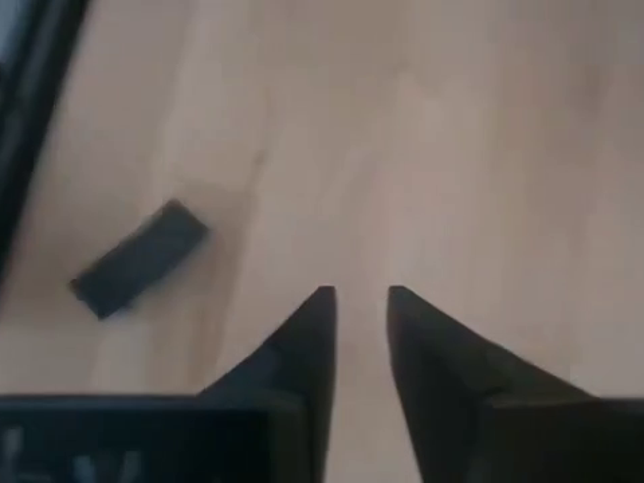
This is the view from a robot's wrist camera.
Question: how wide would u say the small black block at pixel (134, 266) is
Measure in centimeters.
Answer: 2 cm

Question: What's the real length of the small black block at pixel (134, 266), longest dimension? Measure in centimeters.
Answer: 5 cm

